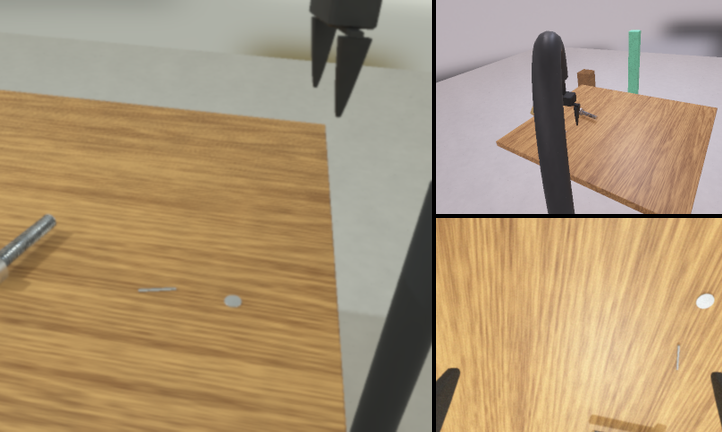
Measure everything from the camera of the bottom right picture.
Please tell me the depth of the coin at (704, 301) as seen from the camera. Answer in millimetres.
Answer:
343 mm.
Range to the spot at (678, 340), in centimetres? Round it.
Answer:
38 cm.
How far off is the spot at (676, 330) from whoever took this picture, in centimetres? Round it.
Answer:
37 cm.
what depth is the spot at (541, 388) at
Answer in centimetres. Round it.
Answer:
44 cm.
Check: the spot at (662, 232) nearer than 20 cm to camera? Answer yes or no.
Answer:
No.
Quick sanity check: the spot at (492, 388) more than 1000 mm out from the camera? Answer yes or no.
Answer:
No.
